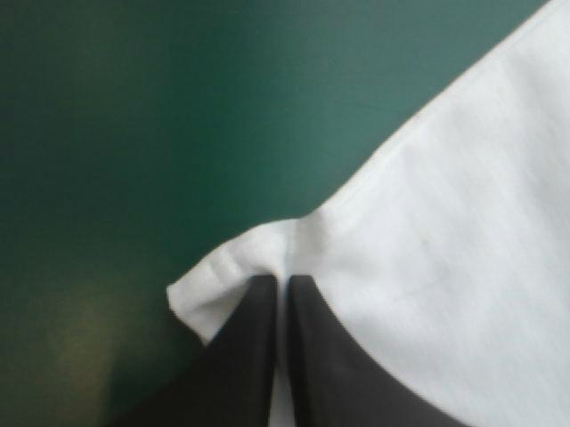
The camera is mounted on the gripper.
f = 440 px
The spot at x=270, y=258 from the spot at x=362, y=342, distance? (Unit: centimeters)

3.3

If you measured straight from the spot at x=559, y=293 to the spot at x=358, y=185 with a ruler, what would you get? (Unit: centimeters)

6.2

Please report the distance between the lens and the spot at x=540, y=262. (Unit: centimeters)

12.3

